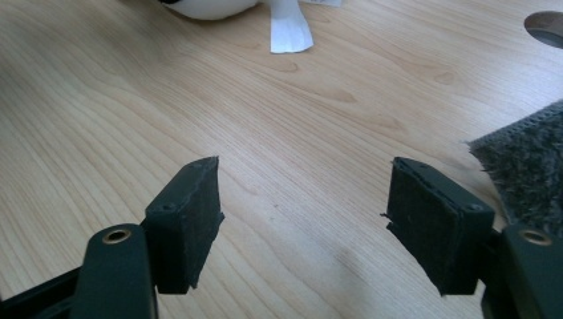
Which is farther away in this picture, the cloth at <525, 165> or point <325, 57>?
point <325, 57>

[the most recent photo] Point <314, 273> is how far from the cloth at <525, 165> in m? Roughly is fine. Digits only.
0.11

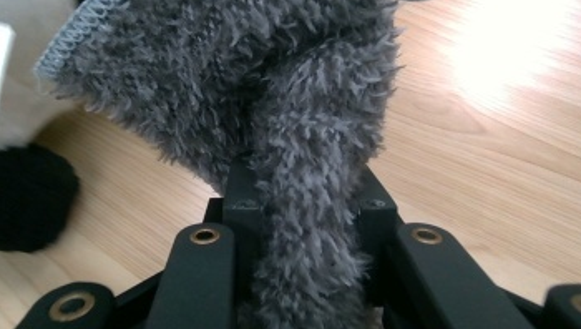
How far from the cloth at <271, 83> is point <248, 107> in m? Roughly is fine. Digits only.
0.01

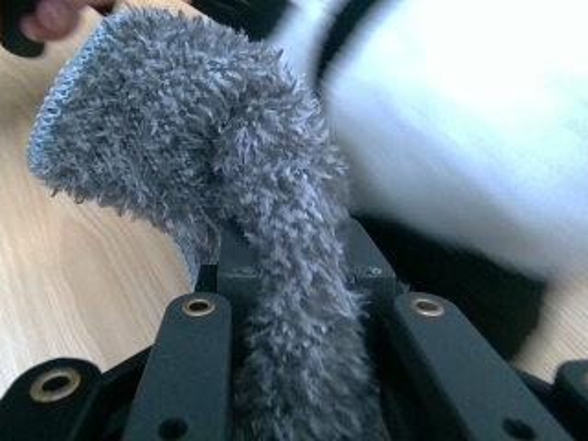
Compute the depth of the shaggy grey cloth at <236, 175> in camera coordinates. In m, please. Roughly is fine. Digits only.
0.09

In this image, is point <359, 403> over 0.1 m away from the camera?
no

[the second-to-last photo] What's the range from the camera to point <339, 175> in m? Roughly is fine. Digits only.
0.08

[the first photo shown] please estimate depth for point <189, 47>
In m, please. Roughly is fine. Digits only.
0.24

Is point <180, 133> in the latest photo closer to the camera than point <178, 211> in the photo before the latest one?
yes

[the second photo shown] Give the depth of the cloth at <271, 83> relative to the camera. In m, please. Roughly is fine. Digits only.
0.09

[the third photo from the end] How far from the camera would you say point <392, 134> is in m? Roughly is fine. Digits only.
0.18

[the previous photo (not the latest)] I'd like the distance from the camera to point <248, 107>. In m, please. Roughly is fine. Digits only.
0.09

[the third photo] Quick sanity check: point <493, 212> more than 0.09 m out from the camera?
yes

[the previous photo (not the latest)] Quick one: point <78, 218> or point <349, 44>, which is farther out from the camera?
point <78, 218>

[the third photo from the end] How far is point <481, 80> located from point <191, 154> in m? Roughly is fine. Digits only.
0.20

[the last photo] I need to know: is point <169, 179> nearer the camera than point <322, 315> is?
no

